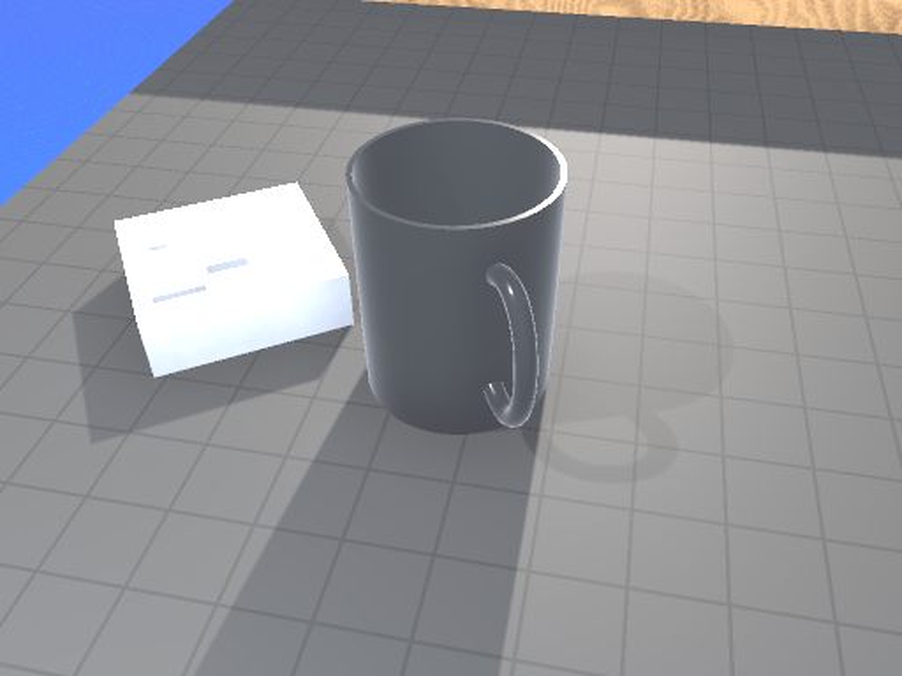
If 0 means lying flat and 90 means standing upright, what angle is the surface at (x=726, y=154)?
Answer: approximately 0°
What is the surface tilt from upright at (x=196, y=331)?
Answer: approximately 0°
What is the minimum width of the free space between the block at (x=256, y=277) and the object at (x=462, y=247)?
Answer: approximately 2.2 cm
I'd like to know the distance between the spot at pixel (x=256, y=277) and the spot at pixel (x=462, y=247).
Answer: approximately 16.2 cm
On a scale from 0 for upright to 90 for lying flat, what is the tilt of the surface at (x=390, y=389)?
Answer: approximately 1°
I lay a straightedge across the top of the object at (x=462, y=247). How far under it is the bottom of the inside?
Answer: approximately 11.9 cm
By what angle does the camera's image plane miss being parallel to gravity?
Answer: approximately 41°
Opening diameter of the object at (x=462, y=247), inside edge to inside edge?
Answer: approximately 9.4 cm
